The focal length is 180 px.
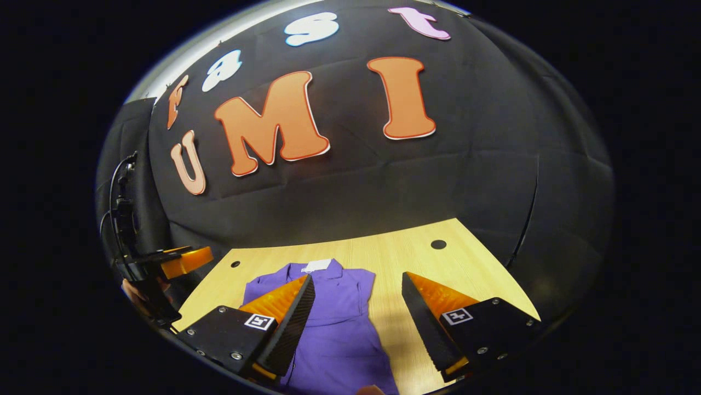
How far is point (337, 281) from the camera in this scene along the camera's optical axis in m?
0.452

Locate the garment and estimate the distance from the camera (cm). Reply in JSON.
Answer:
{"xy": [339, 323], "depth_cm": 29.8}

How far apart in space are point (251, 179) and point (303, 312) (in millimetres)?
546

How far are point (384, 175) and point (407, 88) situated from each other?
1.014 feet

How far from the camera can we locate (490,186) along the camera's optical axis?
52.4 centimetres

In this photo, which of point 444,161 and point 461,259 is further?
point 444,161

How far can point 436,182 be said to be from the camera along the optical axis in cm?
54.4

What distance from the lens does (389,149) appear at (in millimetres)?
477

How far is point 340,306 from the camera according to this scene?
1.157ft

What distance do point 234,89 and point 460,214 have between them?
97.4 cm

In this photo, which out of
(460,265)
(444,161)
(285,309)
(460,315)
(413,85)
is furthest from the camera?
(444,161)

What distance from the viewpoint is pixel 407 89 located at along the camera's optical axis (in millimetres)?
366

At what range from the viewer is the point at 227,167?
1.603 feet

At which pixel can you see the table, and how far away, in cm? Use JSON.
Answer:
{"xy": [416, 258], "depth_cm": 49.4}

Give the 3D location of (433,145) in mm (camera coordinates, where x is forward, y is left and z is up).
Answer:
(468, -245, 196)

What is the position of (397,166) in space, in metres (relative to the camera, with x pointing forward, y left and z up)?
(0.509, -0.135, 0.125)

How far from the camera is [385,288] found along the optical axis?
0.402 m

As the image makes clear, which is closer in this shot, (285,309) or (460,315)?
(460,315)

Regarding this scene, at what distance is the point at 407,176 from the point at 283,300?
514 mm
